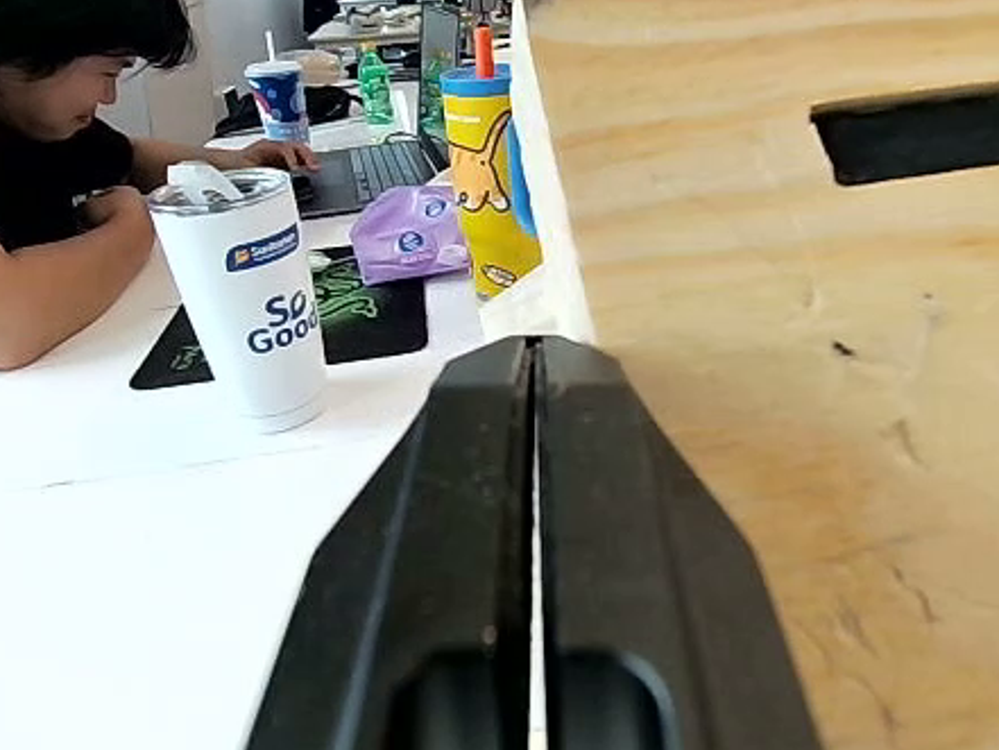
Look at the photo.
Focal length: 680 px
Q: If a torch held at the camera lights two identical objects, which ends up lit more weakly, the white tumbler seen at (227, 227) or the purple pouch seen at (404, 236)?
A: the purple pouch
Q: Which side of the frame, left or right, would you cut away to lose the purple pouch seen at (404, 236) while keeping the white tumbler seen at (227, 227)?
A: right
Q: If one sentence says the white tumbler seen at (227, 227) is not left of centre and another says the white tumbler seen at (227, 227) is not right of centre, which sentence is correct, the first or the second?
A: the second
Q: When painting this scene from back to front, would the purple pouch seen at (404, 236) be painted before the white tumbler seen at (227, 227)?
A: yes
